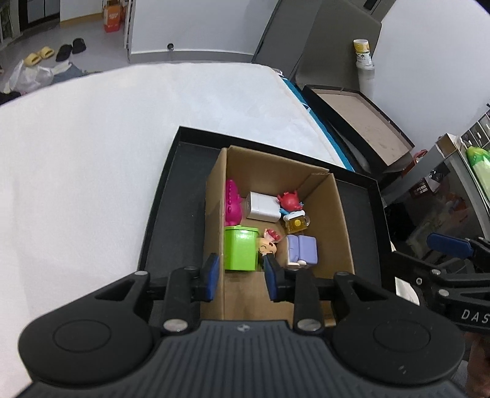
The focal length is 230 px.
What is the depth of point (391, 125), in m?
0.750
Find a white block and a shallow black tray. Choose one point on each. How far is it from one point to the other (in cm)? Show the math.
White block: pixel (262, 208), depth ≈ 31.3 cm
Shallow black tray: pixel (174, 237), depth ≈ 28.6 cm
Difference across the image ≈ 12.2 cm
Depth difference = 31.3 - 28.6 = 2.7 cm
Distance = √(difference across the image² + depth difference²) = √(12.2² + 2.7²) = 12.5 cm
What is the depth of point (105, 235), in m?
0.258
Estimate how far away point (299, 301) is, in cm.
7.4
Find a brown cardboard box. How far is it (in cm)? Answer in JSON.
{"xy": [242, 297], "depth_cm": 26.3}
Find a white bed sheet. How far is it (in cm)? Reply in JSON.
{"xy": [84, 147], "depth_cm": 30.6}
